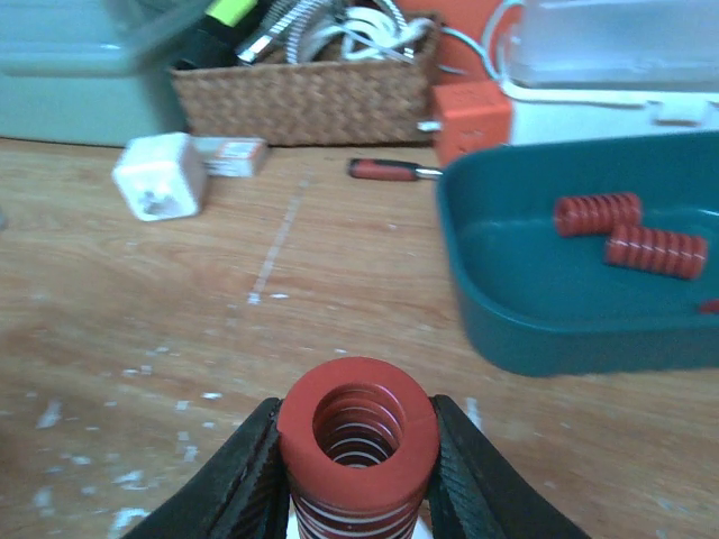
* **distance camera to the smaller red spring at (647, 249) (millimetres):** 283
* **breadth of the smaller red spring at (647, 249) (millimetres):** 28
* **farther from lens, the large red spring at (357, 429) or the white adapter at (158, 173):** white adapter
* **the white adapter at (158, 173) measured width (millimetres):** 77
